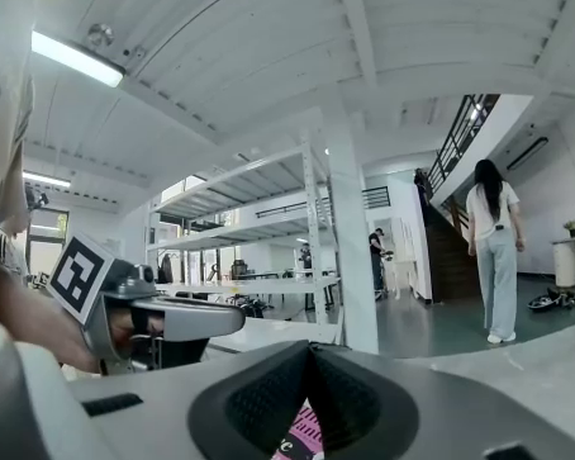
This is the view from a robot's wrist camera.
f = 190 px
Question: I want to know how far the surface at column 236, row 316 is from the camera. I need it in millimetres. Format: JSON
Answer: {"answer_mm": 184}

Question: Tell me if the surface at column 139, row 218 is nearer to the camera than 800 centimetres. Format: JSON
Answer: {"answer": true}

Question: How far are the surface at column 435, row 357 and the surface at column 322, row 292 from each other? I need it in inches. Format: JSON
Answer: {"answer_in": 47.6}

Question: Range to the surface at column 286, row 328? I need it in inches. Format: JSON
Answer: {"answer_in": 57.9}

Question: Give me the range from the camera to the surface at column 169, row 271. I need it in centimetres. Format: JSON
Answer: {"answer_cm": 512.3}

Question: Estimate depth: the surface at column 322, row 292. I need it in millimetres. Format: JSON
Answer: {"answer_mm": 982}

